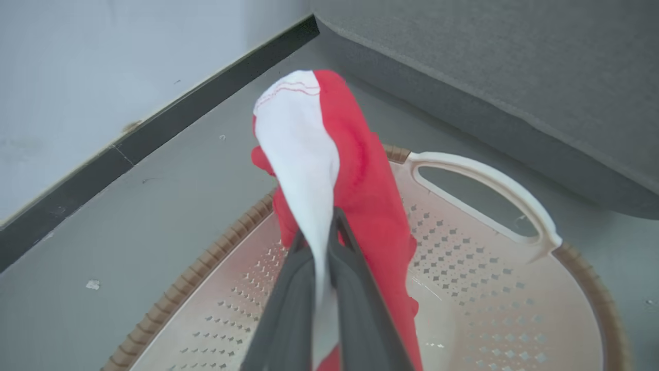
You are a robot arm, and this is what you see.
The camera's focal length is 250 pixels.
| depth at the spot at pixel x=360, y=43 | 311 mm |
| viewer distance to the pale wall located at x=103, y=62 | 280 mm |
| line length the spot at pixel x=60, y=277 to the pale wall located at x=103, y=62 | 266 mm |
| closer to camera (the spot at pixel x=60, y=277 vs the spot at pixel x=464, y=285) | the spot at pixel x=464, y=285 |
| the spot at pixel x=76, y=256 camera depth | 303 mm |
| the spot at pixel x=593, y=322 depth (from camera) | 133 mm |
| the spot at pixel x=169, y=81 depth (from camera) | 360 mm |
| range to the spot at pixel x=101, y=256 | 306 mm |
